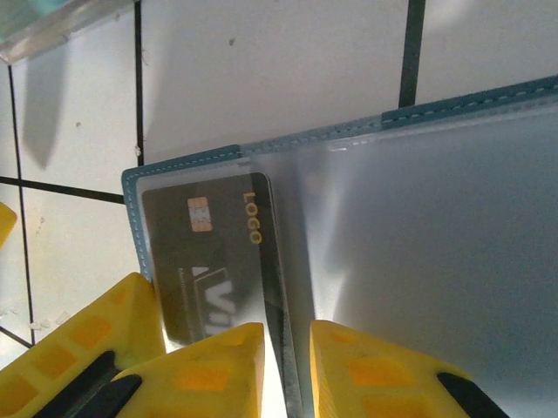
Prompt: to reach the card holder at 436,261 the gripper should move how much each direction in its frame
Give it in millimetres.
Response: 36 millimeters right / 25 millimeters up / 0 millimeters forward.

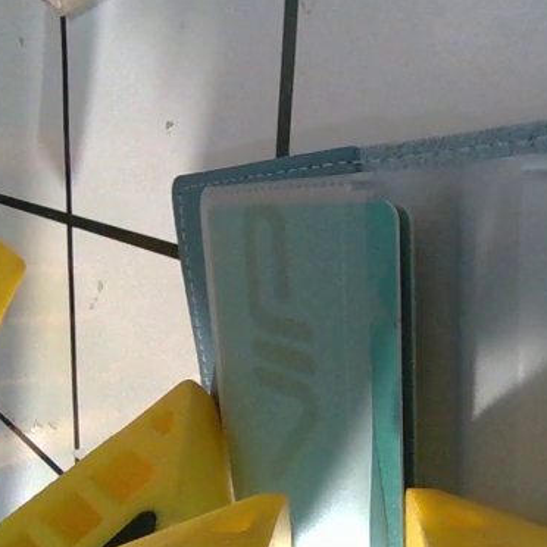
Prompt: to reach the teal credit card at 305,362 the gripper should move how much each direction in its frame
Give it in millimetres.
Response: 7 millimeters left / 16 millimeters up / 22 millimeters forward.

